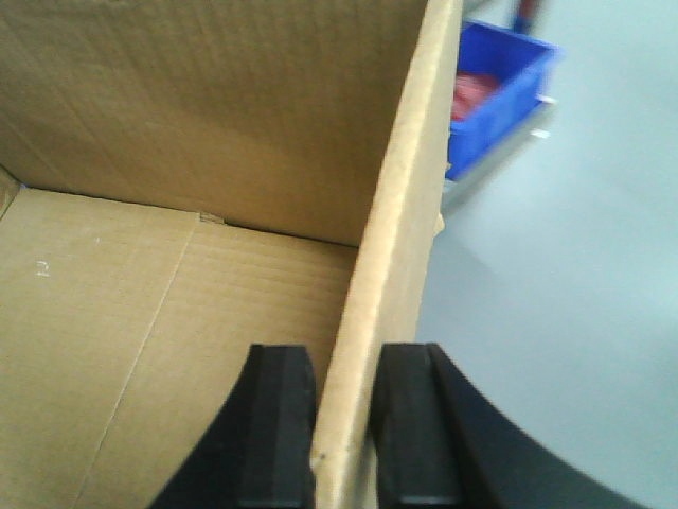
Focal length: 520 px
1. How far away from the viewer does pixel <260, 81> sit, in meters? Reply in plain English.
Relative to the camera, pixel <260, 81> sits at a depth of 0.23m.
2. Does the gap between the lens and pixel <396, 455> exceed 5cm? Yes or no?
yes
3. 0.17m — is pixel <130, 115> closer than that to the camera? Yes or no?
no
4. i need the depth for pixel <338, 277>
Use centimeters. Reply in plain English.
Pixel <338, 277> has a depth from the camera of 34cm.
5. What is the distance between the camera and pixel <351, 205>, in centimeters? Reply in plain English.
Pixel <351, 205> sits 30cm from the camera.
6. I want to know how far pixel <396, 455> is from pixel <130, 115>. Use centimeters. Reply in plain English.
The actual distance between pixel <396, 455> and pixel <130, 115> is close to 25cm.
